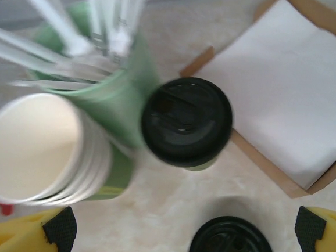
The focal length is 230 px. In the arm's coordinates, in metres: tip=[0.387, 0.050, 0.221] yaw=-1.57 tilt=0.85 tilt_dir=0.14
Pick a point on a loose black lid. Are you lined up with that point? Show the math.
Loose black lid: pixel (231, 246)
Spot straight below the gripper: (210, 223)
Error right in the picture ~ 0.021 m
Error up in the picture ~ -0.023 m
Picture right, in the arm's axes = (cos(yaw), sin(yaw)) = (cos(-1.57), sin(-1.57)) = (0.001, -1.000)
Picture up, in the arm's axes = (-sin(yaw), cos(yaw)) = (1.000, 0.001)
Move = error right * picture right + error up * picture up = 0.021 * (0.001, -1.000) + (-0.023) * (1.000, 0.001) = (-0.023, -0.021) m
Goal = tip + move = (0.387, 0.050) + (-0.023, -0.021) = (0.364, 0.029) m
Distance to move = sqrt((-0.023)**2 + (-0.021)**2) = 0.031 m
Lined up (within 0.02 m)? 0.031 >= 0.02, so no
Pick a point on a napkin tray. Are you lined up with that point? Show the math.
Napkin tray: pixel (289, 89)
Spot straight below the gripper: (210, 223)
Error right in the picture ~ 0.112 m
Error up in the picture ~ 0.166 m
Picture right, in the arm's axes = (cos(yaw), sin(yaw)) = (cos(-1.57), sin(-1.57)) = (0.001, -1.000)
Picture up, in the arm's axes = (-sin(yaw), cos(yaw)) = (1.000, 0.001)
Move = error right * picture right + error up * picture up = 0.112 * (0.001, -1.000) + 0.166 * (1.000, 0.001) = (0.166, -0.112) m
Goal = tip + move = (0.387, 0.050) + (0.166, -0.112) = (0.553, -0.062) m
Distance to move = sqrt(0.166**2 + (-0.112)**2) = 0.200 m
Lined up (within 0.02 m)? 0.200 >= 0.02, so no
